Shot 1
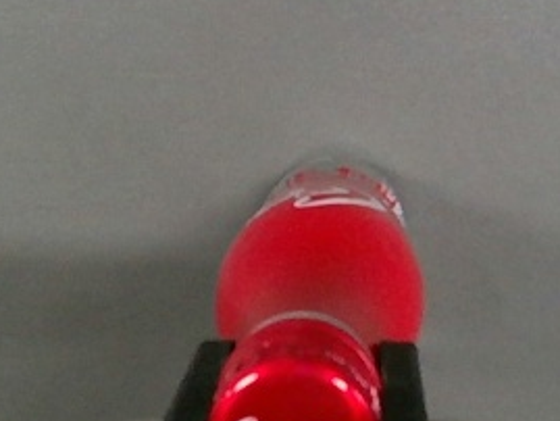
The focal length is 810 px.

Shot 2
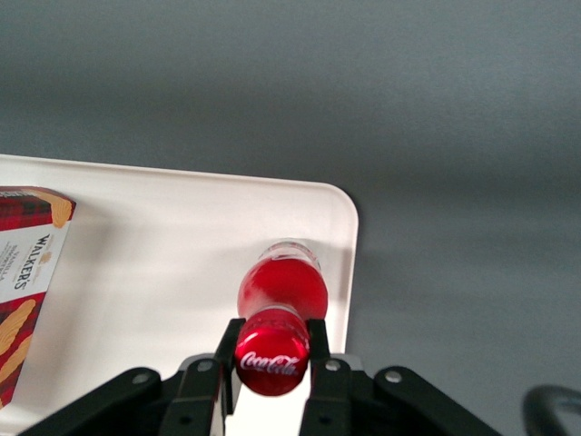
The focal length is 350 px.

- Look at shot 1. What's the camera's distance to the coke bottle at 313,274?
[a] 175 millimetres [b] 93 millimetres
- a
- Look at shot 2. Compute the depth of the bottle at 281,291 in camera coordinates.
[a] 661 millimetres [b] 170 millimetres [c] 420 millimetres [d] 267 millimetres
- b
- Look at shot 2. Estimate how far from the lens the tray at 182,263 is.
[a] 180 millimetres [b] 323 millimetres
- b
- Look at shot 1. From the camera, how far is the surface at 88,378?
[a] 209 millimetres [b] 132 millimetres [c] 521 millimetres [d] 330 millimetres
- d
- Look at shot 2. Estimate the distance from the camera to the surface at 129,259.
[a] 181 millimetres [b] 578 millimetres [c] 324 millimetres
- c
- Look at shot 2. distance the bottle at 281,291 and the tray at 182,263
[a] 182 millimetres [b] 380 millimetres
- a
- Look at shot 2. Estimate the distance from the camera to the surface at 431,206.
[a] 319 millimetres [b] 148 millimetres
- a
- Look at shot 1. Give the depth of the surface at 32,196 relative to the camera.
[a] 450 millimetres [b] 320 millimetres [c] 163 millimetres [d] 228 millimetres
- b
